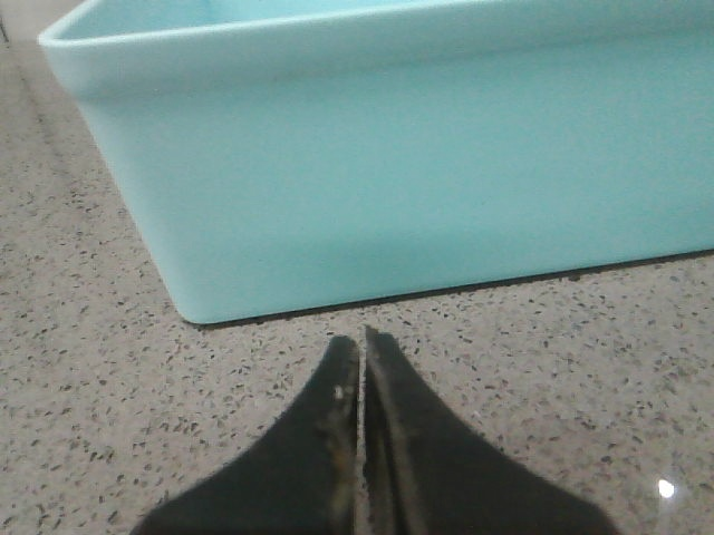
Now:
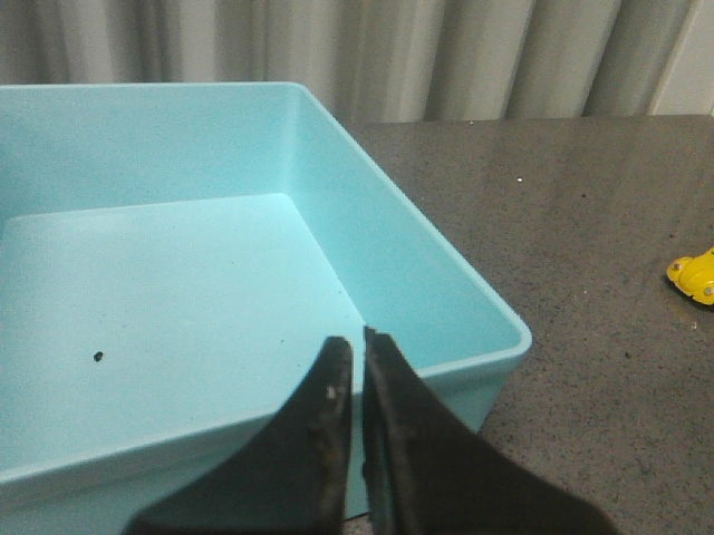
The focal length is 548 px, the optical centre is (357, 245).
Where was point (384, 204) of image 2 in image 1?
out of view
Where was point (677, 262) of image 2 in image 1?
out of view
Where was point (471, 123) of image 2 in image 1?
out of view
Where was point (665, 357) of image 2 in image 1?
out of view
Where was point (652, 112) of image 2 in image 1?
out of view
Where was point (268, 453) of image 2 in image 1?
on the gripper
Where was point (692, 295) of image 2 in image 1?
out of view
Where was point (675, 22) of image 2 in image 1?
out of view
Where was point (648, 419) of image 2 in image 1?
out of view
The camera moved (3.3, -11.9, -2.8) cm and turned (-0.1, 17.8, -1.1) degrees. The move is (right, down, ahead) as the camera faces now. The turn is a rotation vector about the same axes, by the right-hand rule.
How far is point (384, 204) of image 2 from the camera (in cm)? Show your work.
Same point in image 1: out of view, so can't triangulate
Depth ≈ 31.7 cm
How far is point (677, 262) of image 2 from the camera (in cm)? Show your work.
Same point in image 1: out of view, so can't triangulate
Depth ≈ 45.6 cm
